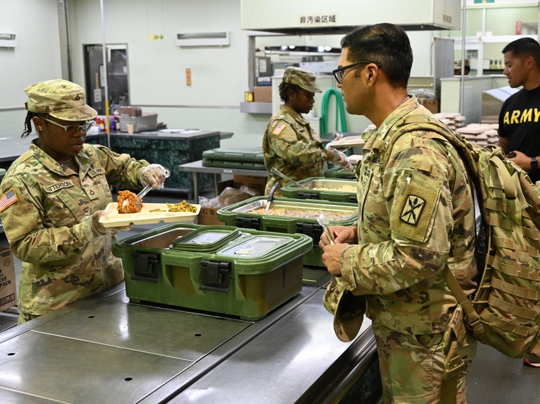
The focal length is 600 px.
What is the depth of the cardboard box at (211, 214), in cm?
525.6
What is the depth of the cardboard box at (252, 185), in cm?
610.9
